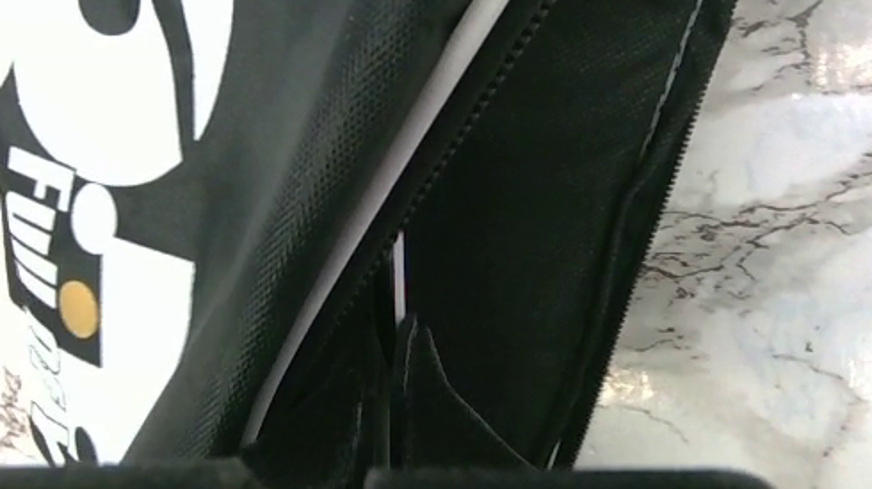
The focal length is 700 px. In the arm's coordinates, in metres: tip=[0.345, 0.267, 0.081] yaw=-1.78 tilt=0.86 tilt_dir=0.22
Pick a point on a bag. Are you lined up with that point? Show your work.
Bag: at (340, 95)
Going straight down, the gripper lands at: (394, 343)
Offset right in the image ≈ 0.018 m (as if seen from straight overhead; perspective puts the point's pixel left of the landing spot)
Offset up in the image ≈ 0.047 m
Image right, in the arm's axes = (cos(yaw), sin(yaw)) = (cos(-1.78), sin(-1.78)) = (-0.208, -0.978)
Image up, in the arm's axes = (-sin(yaw), cos(yaw)) = (0.978, -0.208)
Move = offset right × image right + offset up × image up = 0.018 × (-0.208, -0.978) + 0.047 × (0.978, -0.208) = (0.042, -0.027) m
New position = tip + move = (0.345, 0.267) + (0.042, -0.027) = (0.387, 0.240) m
Length of the move = √(0.042² + (-0.027)²) = 0.050 m
Lined up (within 0.02 m)? 0.050 ≥ 0.02, so no
